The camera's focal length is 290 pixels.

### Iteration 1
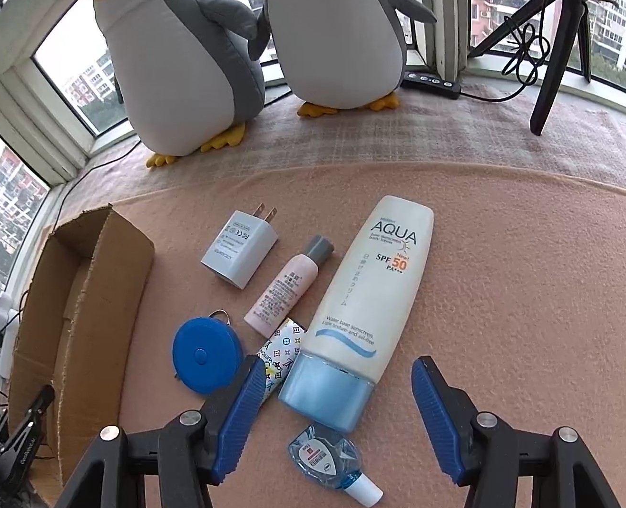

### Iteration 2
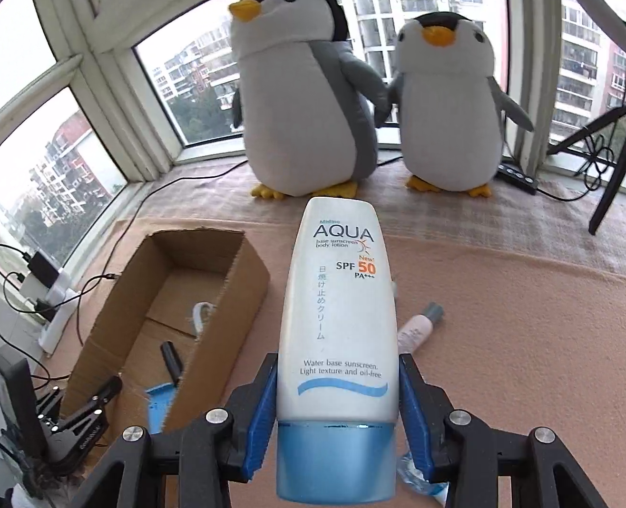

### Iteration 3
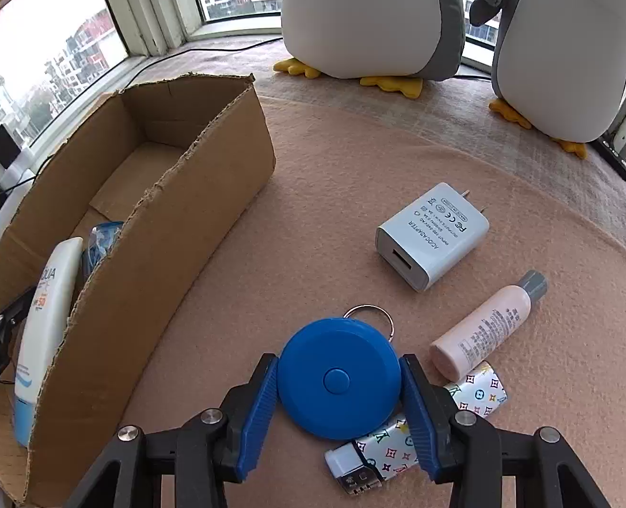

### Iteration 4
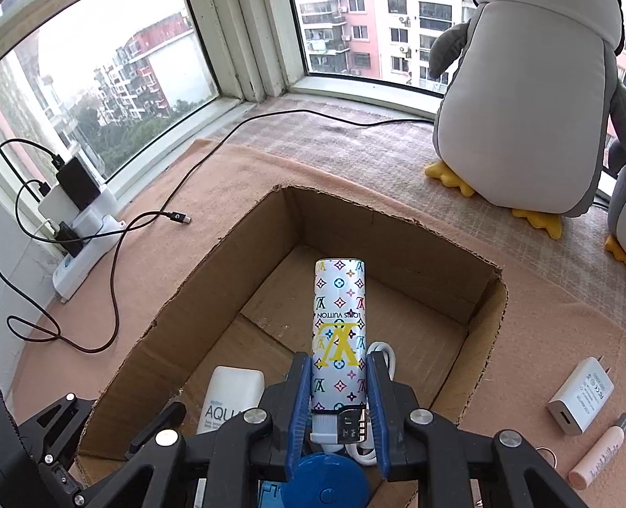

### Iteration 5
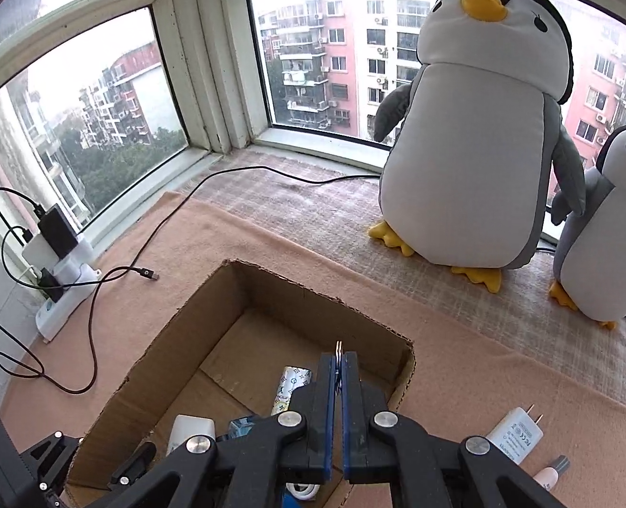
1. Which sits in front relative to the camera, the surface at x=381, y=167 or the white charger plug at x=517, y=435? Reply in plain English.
Weighing the surface at x=381, y=167 against the white charger plug at x=517, y=435 for camera distance, the nearer is the white charger plug at x=517, y=435.
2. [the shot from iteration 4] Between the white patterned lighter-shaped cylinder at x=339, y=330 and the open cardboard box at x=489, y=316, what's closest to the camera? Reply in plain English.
For the white patterned lighter-shaped cylinder at x=339, y=330 versus the open cardboard box at x=489, y=316, closer to the camera is the white patterned lighter-shaped cylinder.
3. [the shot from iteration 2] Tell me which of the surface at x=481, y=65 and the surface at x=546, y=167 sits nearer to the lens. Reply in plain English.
Between the surface at x=481, y=65 and the surface at x=546, y=167, the one more in the foreground is the surface at x=481, y=65.
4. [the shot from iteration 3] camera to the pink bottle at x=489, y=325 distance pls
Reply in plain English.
The distance between the lens and the pink bottle at x=489, y=325 is 103mm.
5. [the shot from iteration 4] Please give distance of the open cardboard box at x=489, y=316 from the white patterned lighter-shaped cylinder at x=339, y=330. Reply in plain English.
A string stretched from the open cardboard box at x=489, y=316 to the white patterned lighter-shaped cylinder at x=339, y=330 would measure 90mm.
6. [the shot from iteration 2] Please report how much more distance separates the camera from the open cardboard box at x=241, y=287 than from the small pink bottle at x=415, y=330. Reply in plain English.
The camera's distance to the open cardboard box at x=241, y=287 is greater than its distance to the small pink bottle at x=415, y=330 by 39mm.
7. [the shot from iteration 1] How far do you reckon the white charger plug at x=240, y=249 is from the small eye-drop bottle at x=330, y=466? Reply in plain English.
Straight-line distance, the white charger plug at x=240, y=249 to the small eye-drop bottle at x=330, y=466: 141mm.
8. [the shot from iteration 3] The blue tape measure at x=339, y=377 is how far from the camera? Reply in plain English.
From where the picture was taken, the blue tape measure at x=339, y=377 is about 103mm away.
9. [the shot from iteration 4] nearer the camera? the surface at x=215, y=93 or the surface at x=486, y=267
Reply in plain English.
Of the surface at x=486, y=267 and the surface at x=215, y=93, the one nearer the lens is the surface at x=486, y=267.
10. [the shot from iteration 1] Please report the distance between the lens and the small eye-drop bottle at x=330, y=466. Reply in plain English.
The small eye-drop bottle at x=330, y=466 is at a depth of 117mm.
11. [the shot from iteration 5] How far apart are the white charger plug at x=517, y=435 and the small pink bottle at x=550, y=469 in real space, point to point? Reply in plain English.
A string stretched from the white charger plug at x=517, y=435 to the small pink bottle at x=550, y=469 would measure 51mm.
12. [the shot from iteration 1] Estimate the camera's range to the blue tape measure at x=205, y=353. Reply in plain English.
The distance from the camera to the blue tape measure at x=205, y=353 comes out to 166mm.
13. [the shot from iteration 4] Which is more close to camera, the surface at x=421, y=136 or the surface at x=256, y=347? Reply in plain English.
Weighing the surface at x=421, y=136 against the surface at x=256, y=347 for camera distance, the nearer is the surface at x=256, y=347.
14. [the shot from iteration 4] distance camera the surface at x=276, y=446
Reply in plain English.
The range from the camera to the surface at x=276, y=446 is 66mm.
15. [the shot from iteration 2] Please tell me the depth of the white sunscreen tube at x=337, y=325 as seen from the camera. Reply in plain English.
The white sunscreen tube at x=337, y=325 lies at roughly 101mm from the camera.
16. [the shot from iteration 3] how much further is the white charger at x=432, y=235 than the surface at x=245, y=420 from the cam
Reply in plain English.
The white charger at x=432, y=235 sits deeper in the scene than the surface at x=245, y=420, by 50mm.
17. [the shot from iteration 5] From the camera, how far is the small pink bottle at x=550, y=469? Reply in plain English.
The small pink bottle at x=550, y=469 is at a depth of 120mm.
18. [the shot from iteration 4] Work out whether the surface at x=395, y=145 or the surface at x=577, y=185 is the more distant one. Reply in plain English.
For the surface at x=395, y=145 versus the surface at x=577, y=185, the deeper object is the surface at x=395, y=145.
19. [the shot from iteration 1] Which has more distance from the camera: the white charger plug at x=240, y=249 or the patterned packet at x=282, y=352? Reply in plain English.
Seen from the camera, of the patterned packet at x=282, y=352 and the white charger plug at x=240, y=249 the further one is the white charger plug.
